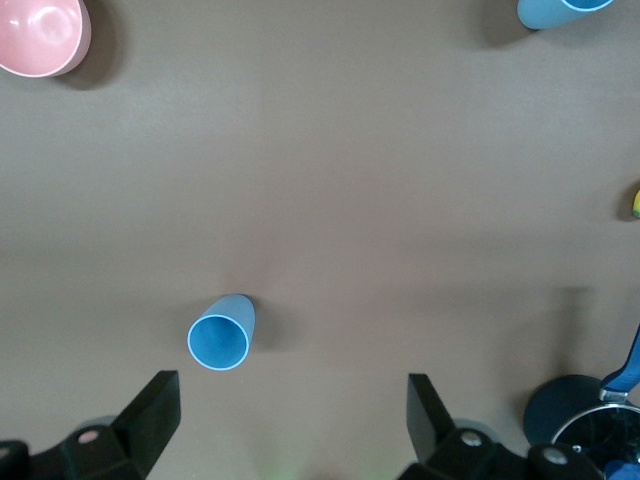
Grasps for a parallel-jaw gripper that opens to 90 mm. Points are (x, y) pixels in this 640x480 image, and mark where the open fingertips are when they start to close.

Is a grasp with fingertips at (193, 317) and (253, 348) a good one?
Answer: Yes

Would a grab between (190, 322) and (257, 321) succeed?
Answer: Yes

